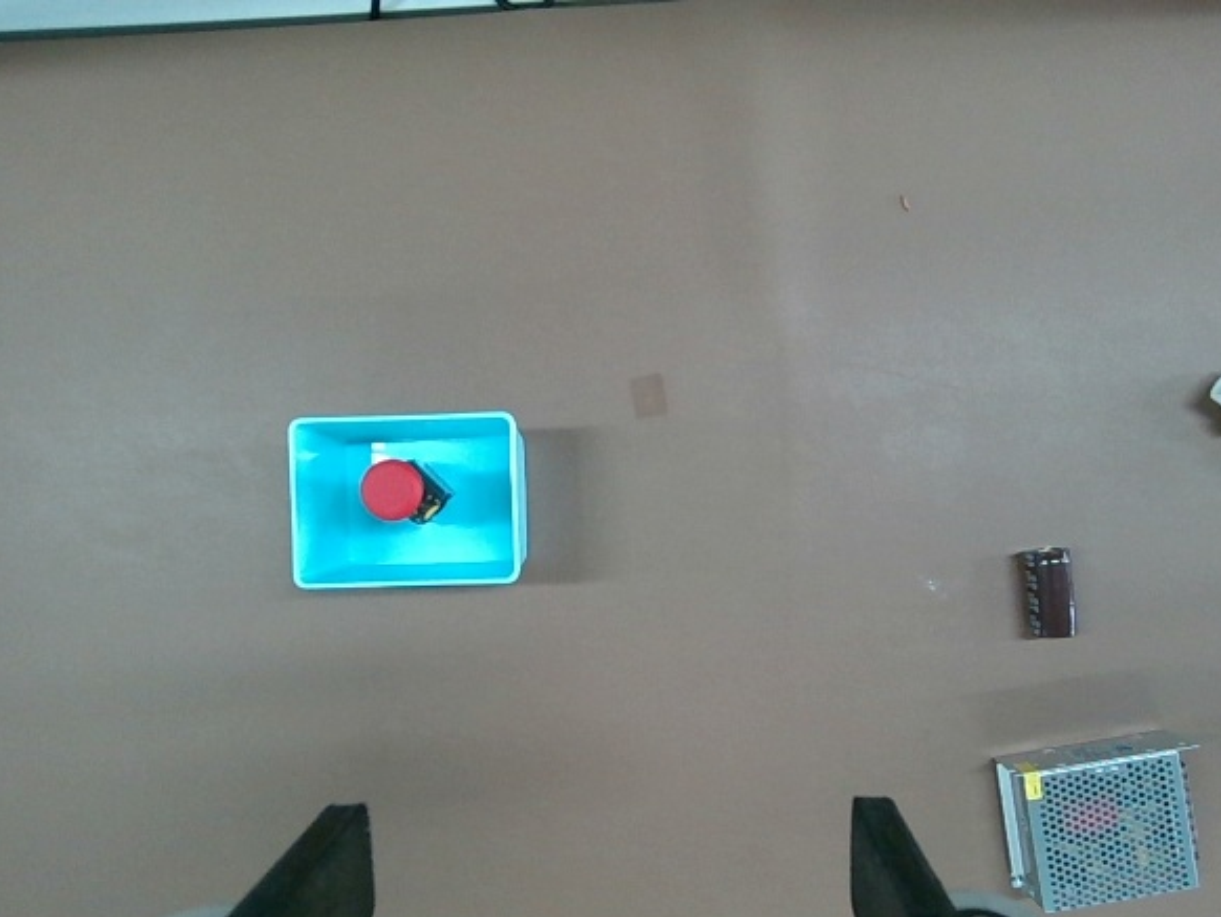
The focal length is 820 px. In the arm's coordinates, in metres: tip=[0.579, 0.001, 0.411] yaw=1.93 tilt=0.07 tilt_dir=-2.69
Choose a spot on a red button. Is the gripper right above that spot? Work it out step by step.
Red button: at (393, 483)
Where the gripper would land: (658, 588)
Gap right in the image ≈ -0.159 m
Gap up in the image ≈ 0.076 m
Image right, in the arm's axes = (cos(yaw), sin(yaw)) = (cos(1.93), sin(1.93)) = (-0.352, 0.936)
Image up, in the arm's axes = (-sin(yaw), cos(yaw)) = (-0.936, -0.352)
Move = gap right × image right + gap up × image up = -0.159 × (-0.352, 0.936) + 0.076 × (-0.936, -0.352) = (-0.015, -0.176) m
Goal = tip + move = (0.579, 0.001) + (-0.015, -0.176) = (0.564, -0.175) m
Length of the move = √((-0.015)² + (-0.176)²) = 0.177 m
Lined up (within 0.02 m)? 0.177 ≥ 0.02, so no
